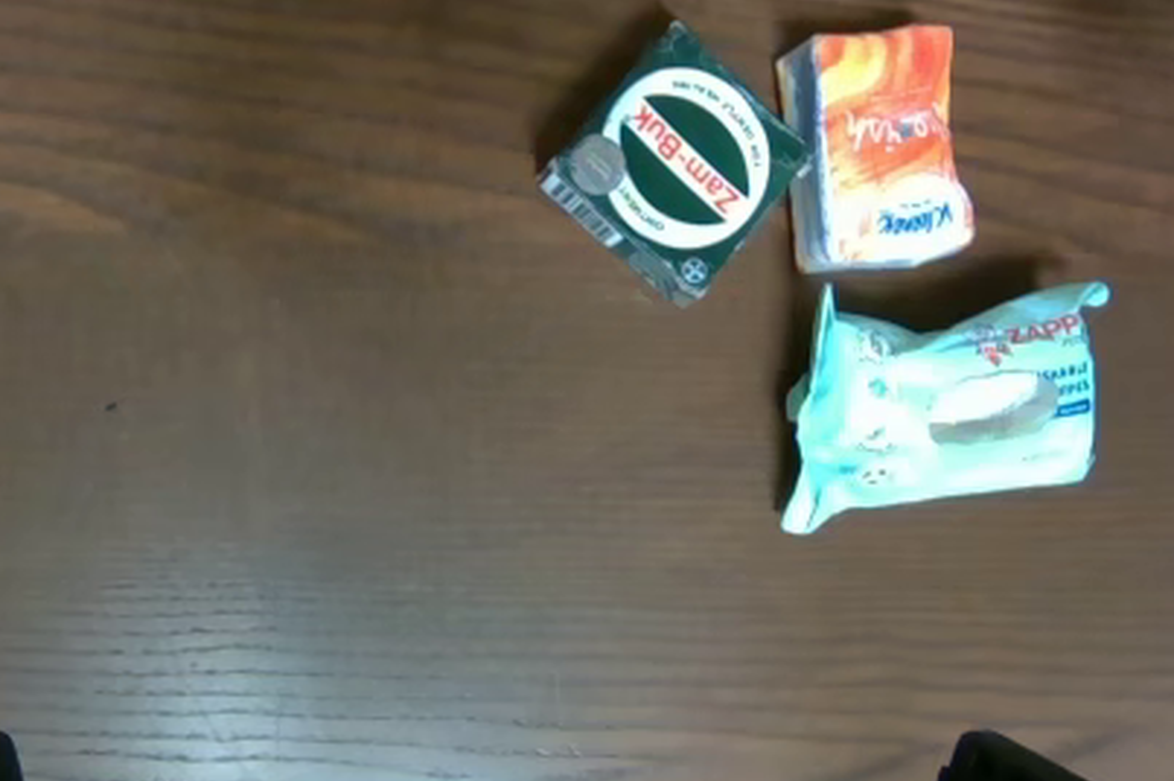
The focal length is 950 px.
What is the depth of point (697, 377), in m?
0.33
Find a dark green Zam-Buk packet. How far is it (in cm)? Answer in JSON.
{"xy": [671, 176], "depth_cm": 29.7}
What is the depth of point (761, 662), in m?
0.34
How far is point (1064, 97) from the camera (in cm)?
34.2
